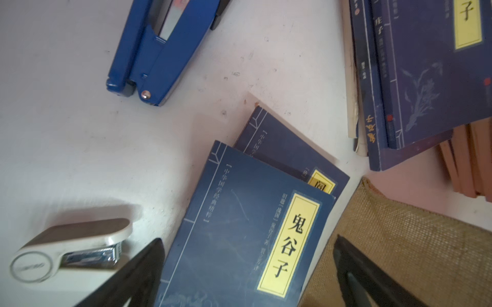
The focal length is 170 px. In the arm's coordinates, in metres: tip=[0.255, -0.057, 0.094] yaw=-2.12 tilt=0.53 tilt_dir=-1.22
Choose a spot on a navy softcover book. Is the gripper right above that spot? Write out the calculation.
Navy softcover book: at (239, 257)
Going straight down, the gripper lands at: (224, 208)
Gap right in the image ≈ 0.014 m
Gap up in the image ≈ -0.045 m
Image right, in the arm's axes = (cos(yaw), sin(yaw)) = (cos(-2.12), sin(-2.12)) = (-0.522, -0.853)
Image up, in the arm's axes = (-sin(yaw), cos(yaw)) = (0.853, -0.522)
Move = gap right × image right + gap up × image up = 0.014 × (-0.522, -0.853) + (-0.045) × (0.853, -0.522) = (-0.046, 0.012) m
Goal = tip + move = (0.255, -0.057) + (-0.046, 0.012) = (0.209, -0.045) m
Distance to move = √((-0.046)² + 0.012²) = 0.048 m
Lined up (within 0.02 m)? 0.048 ≥ 0.02, so no
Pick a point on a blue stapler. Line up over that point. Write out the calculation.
Blue stapler: at (166, 26)
Going straight down, the gripper lands at: (224, 208)
Gap right in the image ≈ -0.041 m
Gap up in the image ≈ 0.134 m
Image right, in the arm's axes = (cos(yaw), sin(yaw)) = (cos(-2.12), sin(-2.12)) = (-0.522, -0.853)
Image up, in the arm's axes = (-sin(yaw), cos(yaw)) = (0.853, -0.522)
Move = gap right × image right + gap up × image up = -0.041 × (-0.522, -0.853) + 0.134 × (0.853, -0.522) = (0.136, -0.035) m
Goal = tip + move = (0.255, -0.057) + (0.136, -0.035) = (0.391, -0.092) m
Distance to move = √(0.136² + (-0.035)²) = 0.140 m
Lined up to begin with (within 0.02 m)? 0.140 ≥ 0.02, so no
